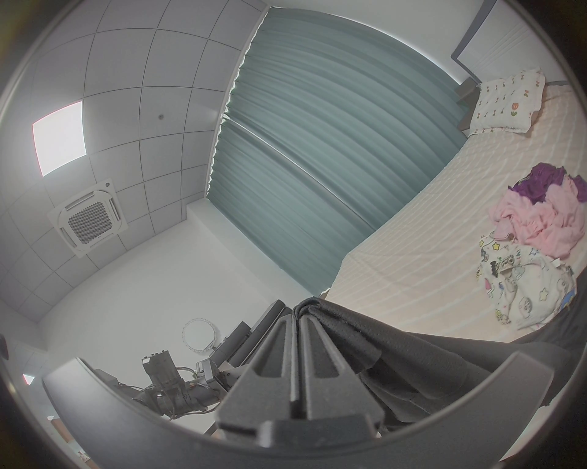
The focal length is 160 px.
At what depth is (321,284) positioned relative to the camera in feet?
8.370

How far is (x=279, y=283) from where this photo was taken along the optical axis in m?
2.592

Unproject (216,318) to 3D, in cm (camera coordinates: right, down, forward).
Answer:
(-116.9, 128.3, 210.2)

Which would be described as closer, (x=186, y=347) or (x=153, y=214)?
(x=186, y=347)

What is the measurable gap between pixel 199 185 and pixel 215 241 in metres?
1.078

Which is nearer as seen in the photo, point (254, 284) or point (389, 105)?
point (389, 105)

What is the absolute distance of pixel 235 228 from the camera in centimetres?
284.0

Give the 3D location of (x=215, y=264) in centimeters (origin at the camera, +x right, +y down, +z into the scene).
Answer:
(-136.9, 52.8, 259.2)

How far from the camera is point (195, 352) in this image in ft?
5.510

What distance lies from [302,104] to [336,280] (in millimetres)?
1783

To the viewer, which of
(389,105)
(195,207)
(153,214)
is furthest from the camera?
(195,207)

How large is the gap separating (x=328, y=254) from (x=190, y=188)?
2558 millimetres

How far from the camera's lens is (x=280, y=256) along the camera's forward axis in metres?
2.695

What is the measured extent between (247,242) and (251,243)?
0.280ft

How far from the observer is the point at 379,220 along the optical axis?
158.7cm

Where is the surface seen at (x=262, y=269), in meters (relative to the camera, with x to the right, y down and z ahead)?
(-0.508, 0.584, 2.614)

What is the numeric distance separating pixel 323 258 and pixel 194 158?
2.489 m

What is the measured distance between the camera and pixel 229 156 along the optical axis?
2.170 m

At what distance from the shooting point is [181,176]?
210.0 centimetres

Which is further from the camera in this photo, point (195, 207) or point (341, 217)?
point (195, 207)

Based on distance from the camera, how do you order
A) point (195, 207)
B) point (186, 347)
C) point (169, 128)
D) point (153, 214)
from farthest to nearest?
point (195, 207), point (153, 214), point (186, 347), point (169, 128)

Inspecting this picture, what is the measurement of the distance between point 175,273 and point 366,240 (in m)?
2.798

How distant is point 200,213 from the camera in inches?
105.68
